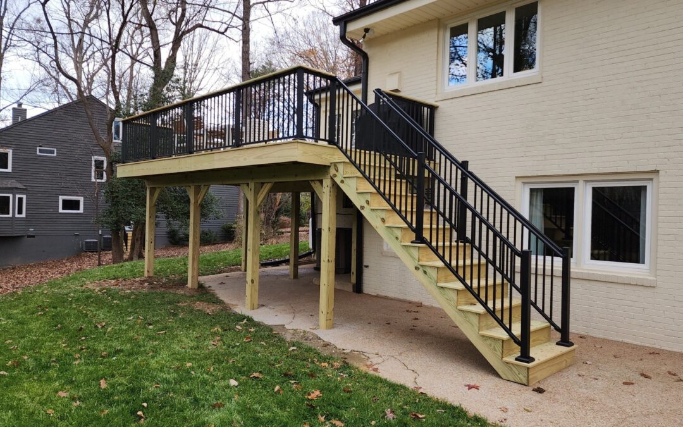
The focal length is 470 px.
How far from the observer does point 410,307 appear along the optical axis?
8.05 metres

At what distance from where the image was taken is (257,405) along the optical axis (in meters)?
3.90

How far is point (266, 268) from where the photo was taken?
42.8 feet

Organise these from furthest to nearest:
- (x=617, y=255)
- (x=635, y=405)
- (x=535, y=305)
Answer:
(x=617, y=255), (x=535, y=305), (x=635, y=405)

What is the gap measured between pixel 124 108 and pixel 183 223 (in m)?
4.63

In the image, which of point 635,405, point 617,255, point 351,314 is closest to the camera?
point 635,405

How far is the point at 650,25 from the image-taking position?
5805mm

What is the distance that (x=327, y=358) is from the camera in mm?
5125

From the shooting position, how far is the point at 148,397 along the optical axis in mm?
4004

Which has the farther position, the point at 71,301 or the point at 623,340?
the point at 71,301

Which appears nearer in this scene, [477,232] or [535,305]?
[535,305]

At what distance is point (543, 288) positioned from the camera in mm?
5000

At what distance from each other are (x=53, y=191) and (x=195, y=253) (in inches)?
654

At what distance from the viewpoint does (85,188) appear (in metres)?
22.7

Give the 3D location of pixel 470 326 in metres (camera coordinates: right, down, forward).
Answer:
(1.34, 1.18, 4.86)

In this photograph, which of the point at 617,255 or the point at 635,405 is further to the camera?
the point at 617,255

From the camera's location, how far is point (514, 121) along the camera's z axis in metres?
7.06

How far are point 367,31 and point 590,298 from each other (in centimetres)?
603

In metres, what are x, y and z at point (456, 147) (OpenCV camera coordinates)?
(1.92, -1.11, 7.81)

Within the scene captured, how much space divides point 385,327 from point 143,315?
12.0 ft

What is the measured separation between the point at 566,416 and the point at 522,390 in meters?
0.54

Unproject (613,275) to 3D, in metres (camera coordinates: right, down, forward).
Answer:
(3.50, 0.80, 6.02)

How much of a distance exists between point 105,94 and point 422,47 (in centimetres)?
1436
